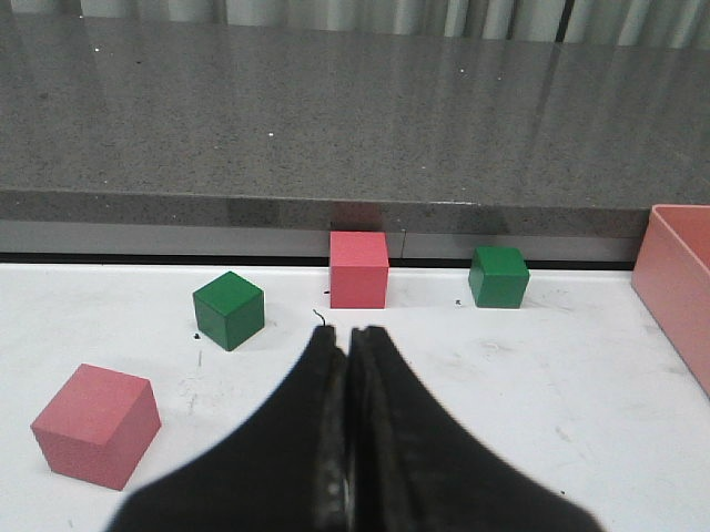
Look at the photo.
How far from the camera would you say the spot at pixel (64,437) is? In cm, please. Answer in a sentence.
The z-distance from the camera to the spot at pixel (64,437) is 38.1 cm.
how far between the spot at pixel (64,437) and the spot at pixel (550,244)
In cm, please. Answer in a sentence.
Measured point to point, the spot at pixel (64,437) and the spot at pixel (550,244) are 51.8 cm apart.
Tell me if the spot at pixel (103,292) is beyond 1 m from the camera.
nope
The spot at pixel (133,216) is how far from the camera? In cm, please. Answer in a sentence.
The distance from the camera to the spot at pixel (133,216) is 58.8 cm.
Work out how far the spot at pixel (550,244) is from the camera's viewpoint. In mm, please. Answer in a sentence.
The camera sees the spot at pixel (550,244) at a depth of 638 mm.
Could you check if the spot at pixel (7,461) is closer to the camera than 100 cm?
yep
